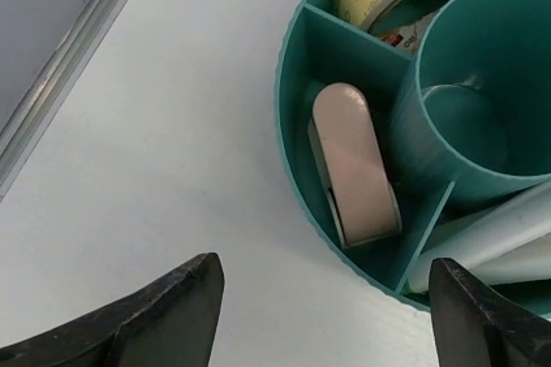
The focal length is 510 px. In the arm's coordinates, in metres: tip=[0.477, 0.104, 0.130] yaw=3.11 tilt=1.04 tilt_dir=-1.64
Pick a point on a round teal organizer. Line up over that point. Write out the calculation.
Round teal organizer: pixel (323, 52)
Going straight down, the gripper lands at: (317, 277)
Offset right in the image ~ -0.001 m
Offset up in the image ~ 0.080 m
Image right, in the arm's axes = (cos(yaw), sin(yaw)) = (cos(3.11), sin(3.11)) = (-1.000, 0.032)
Image up, in the arm's axes = (-sin(yaw), cos(yaw)) = (-0.032, -1.000)
Move = offset right * image right + offset up * image up = -0.001 * (-1.000, 0.032) + 0.080 * (-0.032, -1.000) = (-0.002, -0.080) m
New position = tip + move = (0.477, 0.104) + (-0.002, -0.080) = (0.475, 0.024) m
Length of the move = sqrt((-0.002)**2 + (-0.080)**2) = 0.080 m
Already lined up (within 0.02 m)? 0.080 >= 0.02, so no
